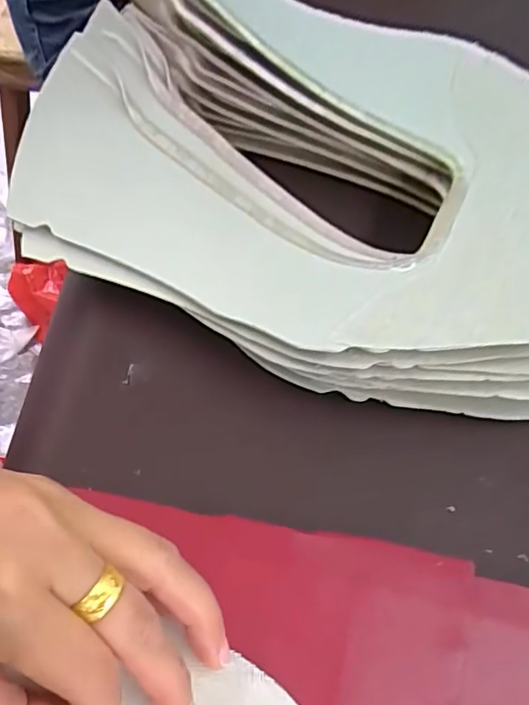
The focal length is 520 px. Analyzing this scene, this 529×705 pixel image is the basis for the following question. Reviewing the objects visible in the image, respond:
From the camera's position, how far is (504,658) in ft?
0.602

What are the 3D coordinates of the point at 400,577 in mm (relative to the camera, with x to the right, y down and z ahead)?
(51, 86, 194)

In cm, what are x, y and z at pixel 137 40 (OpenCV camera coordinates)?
(-6.0, -12.2, 27.2)

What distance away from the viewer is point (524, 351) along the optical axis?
9.32 inches

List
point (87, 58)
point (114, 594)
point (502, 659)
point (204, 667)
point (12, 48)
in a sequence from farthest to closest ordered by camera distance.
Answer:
point (12, 48) → point (87, 58) → point (502, 659) → point (204, 667) → point (114, 594)

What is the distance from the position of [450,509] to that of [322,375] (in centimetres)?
8.0

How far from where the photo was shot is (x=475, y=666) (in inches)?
7.08

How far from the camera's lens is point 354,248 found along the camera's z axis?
26.2 centimetres

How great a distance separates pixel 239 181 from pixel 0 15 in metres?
0.677

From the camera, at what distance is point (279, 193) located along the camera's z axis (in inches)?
10.56

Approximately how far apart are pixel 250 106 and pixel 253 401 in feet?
0.456

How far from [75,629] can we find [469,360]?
182 mm

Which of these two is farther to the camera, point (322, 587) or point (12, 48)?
point (12, 48)

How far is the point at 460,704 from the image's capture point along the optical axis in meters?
0.171

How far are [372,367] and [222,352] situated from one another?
0.205ft

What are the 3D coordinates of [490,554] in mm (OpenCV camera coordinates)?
(94, 89, 230)

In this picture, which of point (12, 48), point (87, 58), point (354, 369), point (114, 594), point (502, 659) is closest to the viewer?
point (114, 594)

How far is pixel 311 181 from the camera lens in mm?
322

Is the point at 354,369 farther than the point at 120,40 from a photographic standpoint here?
No

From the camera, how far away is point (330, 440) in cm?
24.4

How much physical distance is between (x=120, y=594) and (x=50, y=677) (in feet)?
0.097

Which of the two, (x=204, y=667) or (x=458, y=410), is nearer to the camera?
(x=204, y=667)

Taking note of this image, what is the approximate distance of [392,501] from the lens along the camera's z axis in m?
0.237
